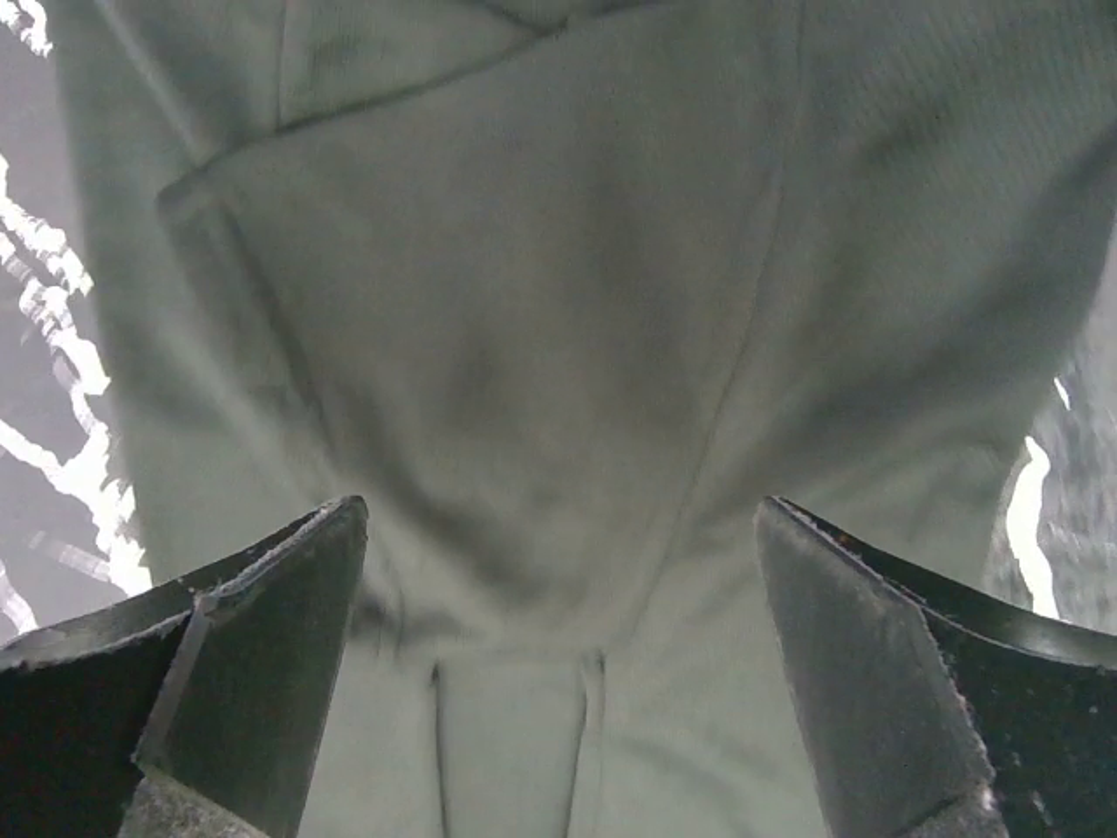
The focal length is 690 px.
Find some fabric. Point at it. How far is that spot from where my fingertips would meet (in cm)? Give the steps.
Where the fingertips would meet: pixel (557, 515), depth ≈ 14.9 cm
Fabric: pixel (568, 280), depth ≈ 16.8 cm
Forward = object depth − fingertip depth = 16.8 − 14.9 = 1.9 cm
Right of the fingertips ≈ 0.2 cm
Down from the fingertips ≈ -5.5 cm
Total distance = √(forward² + right² + down²) = √(1.9² + 0.2² + (-5.5)²) = 5.8 cm
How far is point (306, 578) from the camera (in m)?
0.117
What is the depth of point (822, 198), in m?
0.152
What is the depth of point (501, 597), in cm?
20.0
